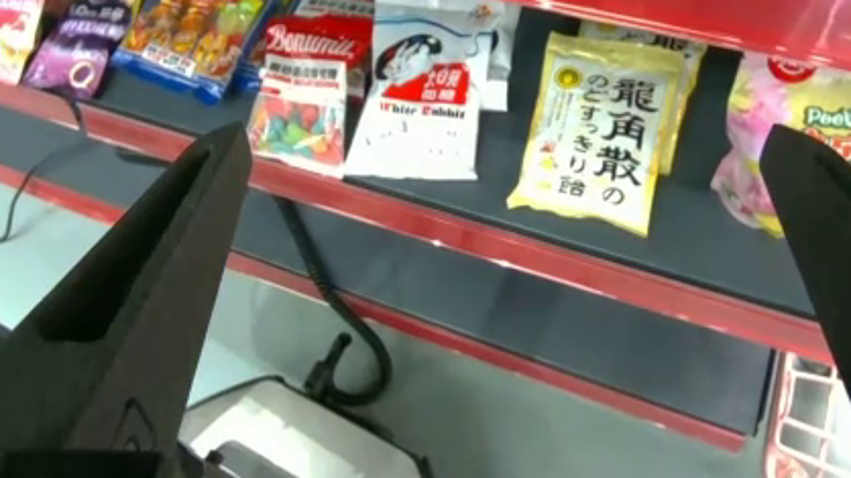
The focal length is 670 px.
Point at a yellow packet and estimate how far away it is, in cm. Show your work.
Position in the image: (609, 80)
Opposite edges: (534, 115), (660, 145)
Size in pixels = sqrt((660 - 534)^2 + (145 - 115)^2) = 130 px
True size ≈ 12.5 cm
Depth = focal length * true size / size in pixels = 670 * 12.5 / 130 = 64.4 cm
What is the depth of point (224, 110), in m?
0.747
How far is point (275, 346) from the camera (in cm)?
118.6
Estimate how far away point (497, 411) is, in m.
1.076
